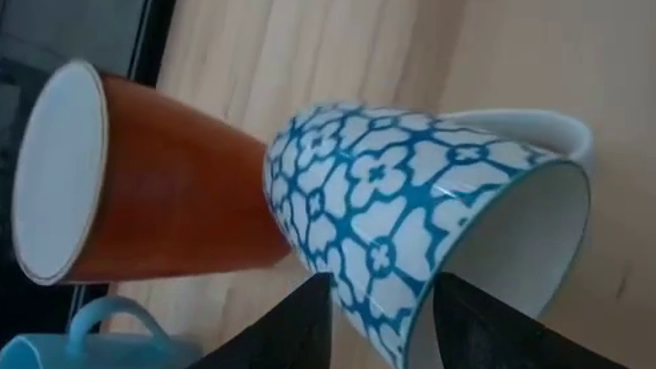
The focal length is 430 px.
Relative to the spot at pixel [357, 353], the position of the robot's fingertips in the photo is higher.
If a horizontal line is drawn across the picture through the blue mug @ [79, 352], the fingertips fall above it.
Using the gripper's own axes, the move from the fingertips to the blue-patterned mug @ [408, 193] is 0 inches to the right, 1 inch up and 1 inch forward.
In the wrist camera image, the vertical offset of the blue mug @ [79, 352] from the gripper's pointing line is 3 inches down.
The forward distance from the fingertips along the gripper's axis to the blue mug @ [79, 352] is 4 inches.
